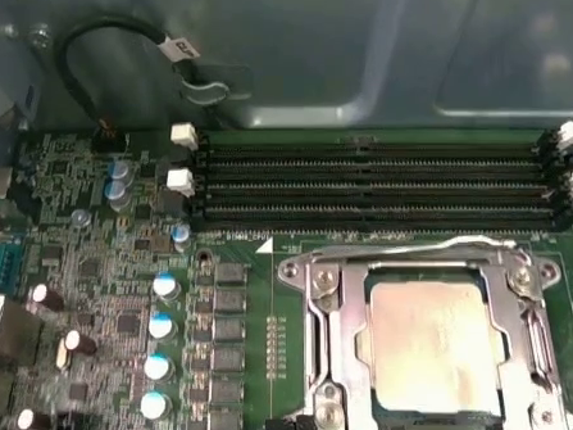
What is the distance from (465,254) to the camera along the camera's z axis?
0.612 ft

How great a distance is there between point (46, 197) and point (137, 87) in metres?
0.057

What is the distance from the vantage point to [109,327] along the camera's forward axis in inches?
6.97

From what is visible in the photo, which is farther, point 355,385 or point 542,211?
point 542,211

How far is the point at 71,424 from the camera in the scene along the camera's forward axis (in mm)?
154

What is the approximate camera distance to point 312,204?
19.8 centimetres

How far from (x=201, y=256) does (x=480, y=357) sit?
0.336 ft

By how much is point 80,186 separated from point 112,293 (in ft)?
0.159

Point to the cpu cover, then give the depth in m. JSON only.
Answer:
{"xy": [346, 362], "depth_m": 0.168}

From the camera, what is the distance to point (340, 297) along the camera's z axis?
0.587 ft

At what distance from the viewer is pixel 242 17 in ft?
0.549

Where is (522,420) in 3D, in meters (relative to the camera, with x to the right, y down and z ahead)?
(0.075, 0.065, 0.161)

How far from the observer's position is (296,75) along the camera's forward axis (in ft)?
0.631

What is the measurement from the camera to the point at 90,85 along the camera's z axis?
18.8 centimetres

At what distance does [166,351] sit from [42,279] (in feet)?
0.182

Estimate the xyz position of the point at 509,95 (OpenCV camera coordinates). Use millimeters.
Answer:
(85, -45, 201)

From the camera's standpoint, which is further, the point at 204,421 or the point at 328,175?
the point at 328,175

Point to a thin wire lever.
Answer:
(465, 239)

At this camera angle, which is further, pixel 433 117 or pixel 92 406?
pixel 433 117
